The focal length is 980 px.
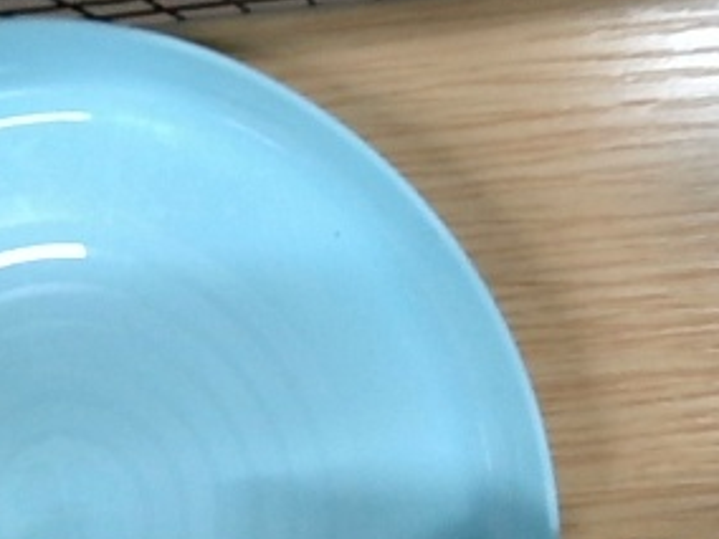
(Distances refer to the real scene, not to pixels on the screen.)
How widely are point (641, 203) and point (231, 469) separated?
0.09 m

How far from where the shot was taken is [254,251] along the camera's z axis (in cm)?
18.2

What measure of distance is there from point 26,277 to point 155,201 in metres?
0.03

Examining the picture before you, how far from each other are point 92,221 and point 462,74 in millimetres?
74

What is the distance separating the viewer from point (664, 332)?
0.589 feet

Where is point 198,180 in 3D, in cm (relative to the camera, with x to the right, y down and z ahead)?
(-2.9, -1.6, 18.1)

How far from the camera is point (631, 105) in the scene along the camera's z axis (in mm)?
177

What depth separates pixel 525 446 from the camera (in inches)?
6.56

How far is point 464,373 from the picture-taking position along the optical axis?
173 mm

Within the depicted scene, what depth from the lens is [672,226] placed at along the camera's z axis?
0.18 metres

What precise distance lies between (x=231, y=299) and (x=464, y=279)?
0.04 m

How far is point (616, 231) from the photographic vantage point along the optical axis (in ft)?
0.59

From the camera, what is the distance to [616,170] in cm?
17.8

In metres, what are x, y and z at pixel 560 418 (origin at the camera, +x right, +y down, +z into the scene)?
(0.038, 0.028, 0.183)

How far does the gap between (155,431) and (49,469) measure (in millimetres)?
23

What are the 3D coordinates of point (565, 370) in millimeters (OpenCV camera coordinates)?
(39, 19, 182)

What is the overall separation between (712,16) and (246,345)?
105 millimetres

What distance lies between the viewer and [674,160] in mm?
177

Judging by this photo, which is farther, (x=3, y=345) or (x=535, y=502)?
(x=3, y=345)
